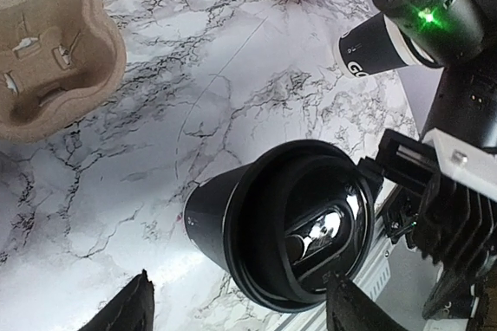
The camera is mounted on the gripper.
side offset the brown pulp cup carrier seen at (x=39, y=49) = Left by 14.5 cm
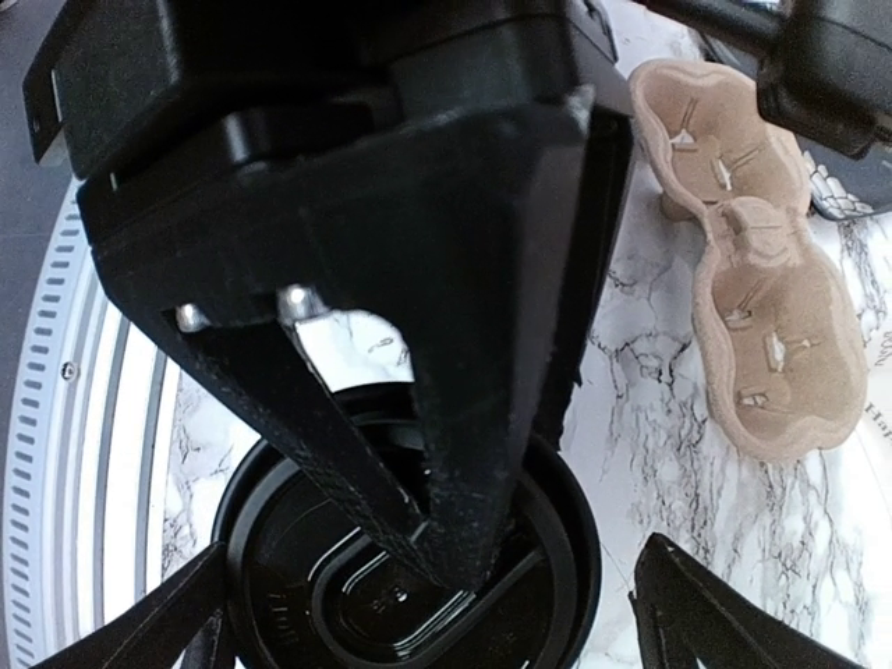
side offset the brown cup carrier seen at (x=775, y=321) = Right by 18.6 cm
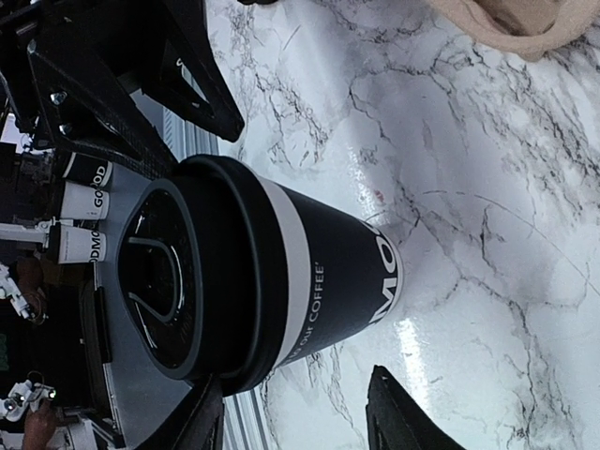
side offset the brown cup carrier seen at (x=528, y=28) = Right by 13.3 cm
